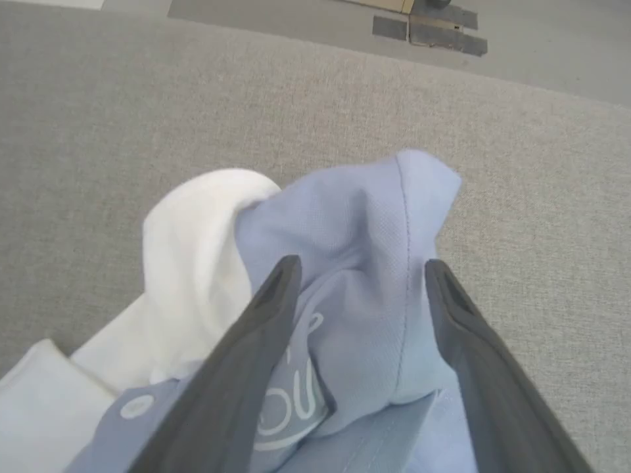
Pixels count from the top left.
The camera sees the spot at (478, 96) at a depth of 211 mm.
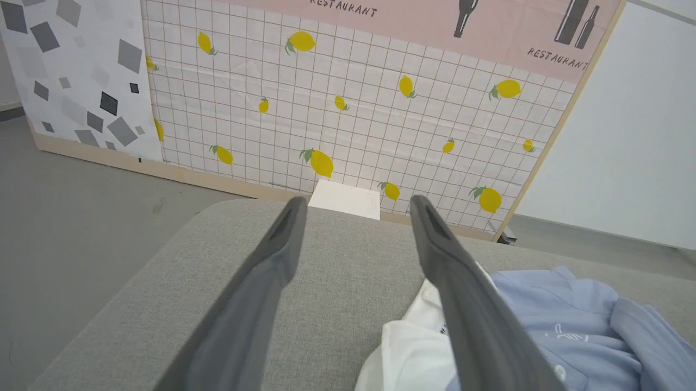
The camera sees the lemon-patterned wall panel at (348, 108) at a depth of 761 mm.
